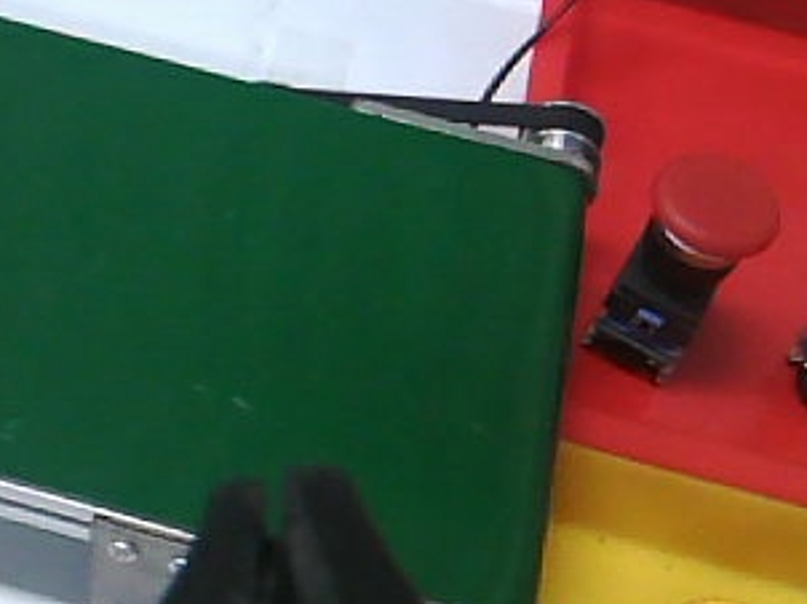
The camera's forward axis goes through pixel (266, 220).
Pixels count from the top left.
Find the red button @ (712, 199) in the camera frame (x right, y down, z forward) and report its coordinates in cm.
[13.1, -0.6, 38.9]
